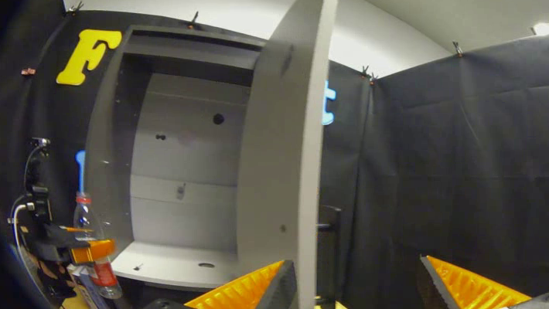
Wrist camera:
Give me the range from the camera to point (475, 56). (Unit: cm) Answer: 76.8
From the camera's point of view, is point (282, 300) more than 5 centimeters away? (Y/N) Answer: Y
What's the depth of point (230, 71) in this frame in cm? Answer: 64.5
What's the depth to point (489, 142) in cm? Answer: 68.4
